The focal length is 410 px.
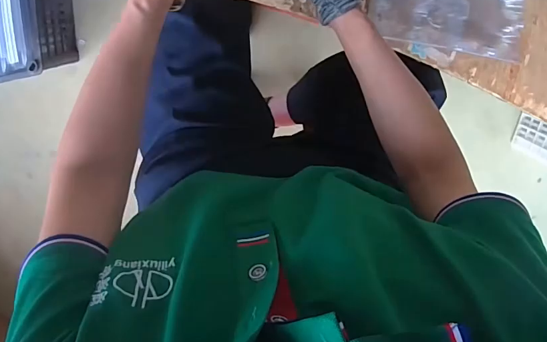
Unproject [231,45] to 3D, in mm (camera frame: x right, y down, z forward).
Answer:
(-53, -158, 499)

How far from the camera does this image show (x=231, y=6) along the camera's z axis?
49.5 cm

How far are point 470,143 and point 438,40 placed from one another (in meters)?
0.854

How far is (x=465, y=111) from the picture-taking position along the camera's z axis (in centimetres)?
121.1

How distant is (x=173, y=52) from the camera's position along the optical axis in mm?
484

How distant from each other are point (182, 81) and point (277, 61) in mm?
546

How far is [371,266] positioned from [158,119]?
339mm

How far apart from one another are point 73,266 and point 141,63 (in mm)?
197

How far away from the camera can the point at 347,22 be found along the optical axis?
1.435 ft

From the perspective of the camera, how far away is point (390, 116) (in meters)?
0.420

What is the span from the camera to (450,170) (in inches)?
15.48

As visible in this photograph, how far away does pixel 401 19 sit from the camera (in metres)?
0.508

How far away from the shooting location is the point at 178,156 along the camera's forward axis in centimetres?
47.0

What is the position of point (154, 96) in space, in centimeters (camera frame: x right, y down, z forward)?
(-14.6, -9.2, 48.7)

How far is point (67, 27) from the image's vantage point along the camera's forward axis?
0.891m

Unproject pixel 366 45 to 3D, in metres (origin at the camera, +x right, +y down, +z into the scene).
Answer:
(0.102, -0.138, 0.430)
